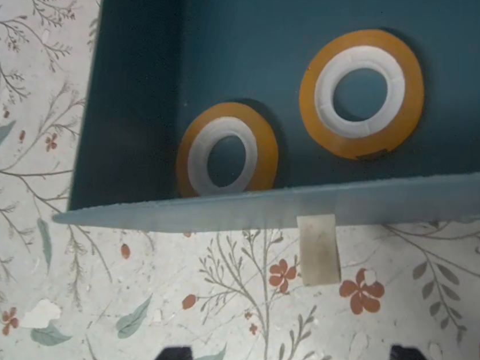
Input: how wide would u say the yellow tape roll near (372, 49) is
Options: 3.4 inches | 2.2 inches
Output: 2.2 inches
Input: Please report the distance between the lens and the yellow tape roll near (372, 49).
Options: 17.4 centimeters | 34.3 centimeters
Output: 17.4 centimeters
